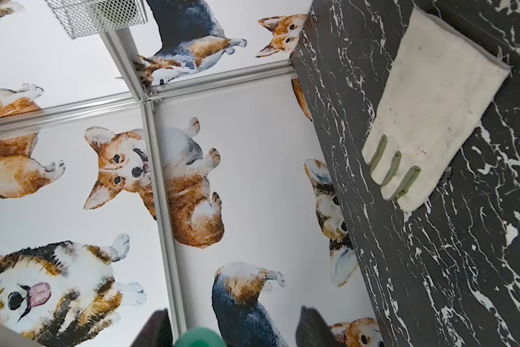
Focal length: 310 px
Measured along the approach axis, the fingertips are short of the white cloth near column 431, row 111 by 29 centimeters.
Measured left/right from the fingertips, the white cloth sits 23 centimeters to the right.
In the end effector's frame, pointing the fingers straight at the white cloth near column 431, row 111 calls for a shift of 23 centimeters to the right and 5 centimeters down.
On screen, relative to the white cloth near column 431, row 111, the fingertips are lower.
